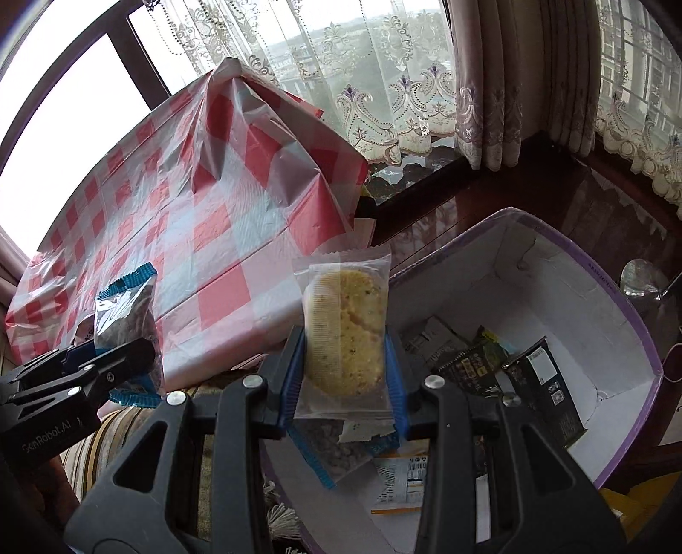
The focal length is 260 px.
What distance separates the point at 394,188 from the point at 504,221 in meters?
0.840

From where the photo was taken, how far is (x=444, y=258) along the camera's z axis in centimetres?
21.7

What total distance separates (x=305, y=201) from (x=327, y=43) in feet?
2.326

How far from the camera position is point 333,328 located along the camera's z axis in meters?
0.114

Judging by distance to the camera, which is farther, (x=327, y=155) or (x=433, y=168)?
(x=433, y=168)

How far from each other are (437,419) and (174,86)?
90.0cm

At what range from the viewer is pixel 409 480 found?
0.178 m

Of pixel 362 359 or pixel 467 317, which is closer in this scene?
pixel 362 359

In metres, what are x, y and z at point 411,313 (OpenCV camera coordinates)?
(0.068, 0.050, 0.260)

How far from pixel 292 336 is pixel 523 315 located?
0.911ft

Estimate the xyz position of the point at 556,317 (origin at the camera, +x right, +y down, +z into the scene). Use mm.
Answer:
(237, 59, 221)

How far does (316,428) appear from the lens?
22.5 centimetres

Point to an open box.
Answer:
(619, 323)

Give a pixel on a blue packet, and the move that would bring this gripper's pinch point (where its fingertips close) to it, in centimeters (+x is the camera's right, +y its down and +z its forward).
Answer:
(332, 456), offset (-1.4, 14.8, 7.5)

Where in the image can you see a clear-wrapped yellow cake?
[346,314]

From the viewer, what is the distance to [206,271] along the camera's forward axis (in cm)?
24.0

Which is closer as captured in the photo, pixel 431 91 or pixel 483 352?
pixel 483 352

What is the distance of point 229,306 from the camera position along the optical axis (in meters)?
0.205

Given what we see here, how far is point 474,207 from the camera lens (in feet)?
3.270

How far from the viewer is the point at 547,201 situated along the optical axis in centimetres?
92.6
